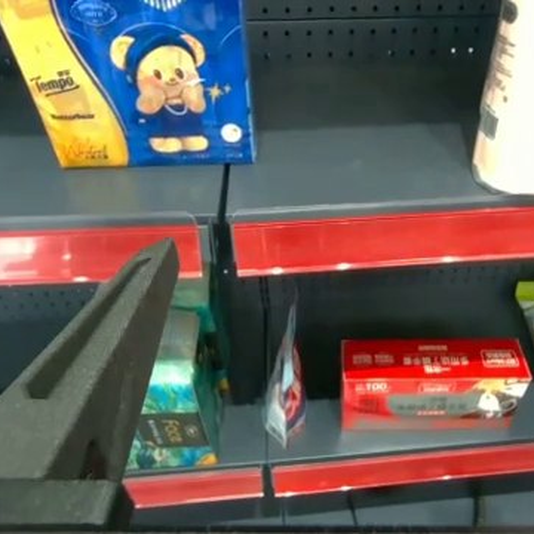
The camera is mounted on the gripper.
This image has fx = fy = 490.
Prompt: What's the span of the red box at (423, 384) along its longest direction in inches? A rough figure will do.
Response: 9

